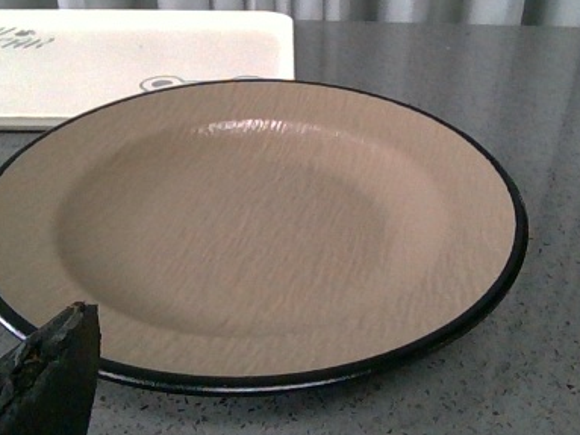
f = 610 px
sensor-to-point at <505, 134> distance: 16 in
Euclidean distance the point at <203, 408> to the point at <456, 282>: 4 in
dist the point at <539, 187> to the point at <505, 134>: 3 in
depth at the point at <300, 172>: 12 in
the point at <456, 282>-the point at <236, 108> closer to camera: the point at <456, 282>
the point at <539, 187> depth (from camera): 14 in
